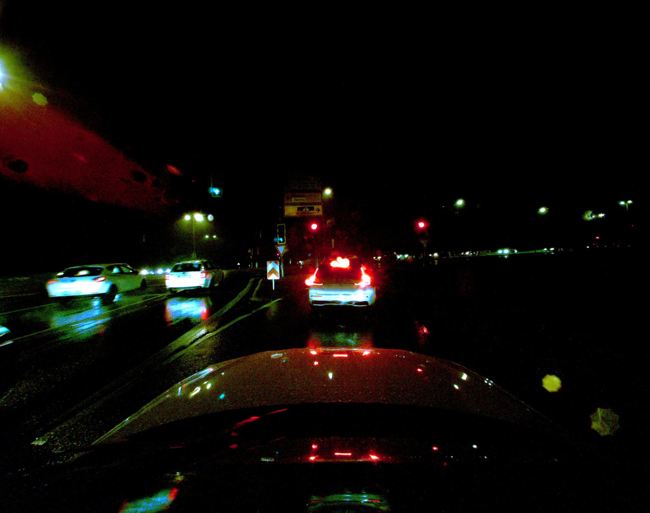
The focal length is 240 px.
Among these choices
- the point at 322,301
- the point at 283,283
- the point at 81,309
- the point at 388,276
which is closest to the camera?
the point at 322,301

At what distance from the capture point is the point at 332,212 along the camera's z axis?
1568 centimetres

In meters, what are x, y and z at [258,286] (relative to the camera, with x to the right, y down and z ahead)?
(-3.51, 1.52, 12.00)

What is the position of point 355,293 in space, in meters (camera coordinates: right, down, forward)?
(0.64, 0.94, 5.99)

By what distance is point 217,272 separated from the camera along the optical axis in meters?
12.5

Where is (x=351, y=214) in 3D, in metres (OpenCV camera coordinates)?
(4.68, -8.65, 52.50)

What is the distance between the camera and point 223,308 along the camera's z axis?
284 inches

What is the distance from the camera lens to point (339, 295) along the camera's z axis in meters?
6.02

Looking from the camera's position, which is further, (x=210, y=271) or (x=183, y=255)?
(x=210, y=271)

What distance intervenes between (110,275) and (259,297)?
19.9 ft

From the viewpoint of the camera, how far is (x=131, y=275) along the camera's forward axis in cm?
1069

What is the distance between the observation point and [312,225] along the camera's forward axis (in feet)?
124

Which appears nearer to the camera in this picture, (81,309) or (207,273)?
(81,309)

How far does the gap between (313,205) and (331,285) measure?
34.0ft

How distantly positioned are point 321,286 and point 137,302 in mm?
6405

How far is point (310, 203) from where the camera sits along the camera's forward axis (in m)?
15.6

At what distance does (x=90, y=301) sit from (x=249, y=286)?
6.10 meters

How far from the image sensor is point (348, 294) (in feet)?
19.6

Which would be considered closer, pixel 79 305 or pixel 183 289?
pixel 79 305

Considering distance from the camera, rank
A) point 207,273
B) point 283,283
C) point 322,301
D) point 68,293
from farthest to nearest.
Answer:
point 283,283 > point 207,273 > point 68,293 > point 322,301

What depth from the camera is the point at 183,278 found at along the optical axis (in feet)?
32.8

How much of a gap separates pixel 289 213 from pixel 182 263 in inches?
273

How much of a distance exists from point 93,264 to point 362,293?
34.4ft
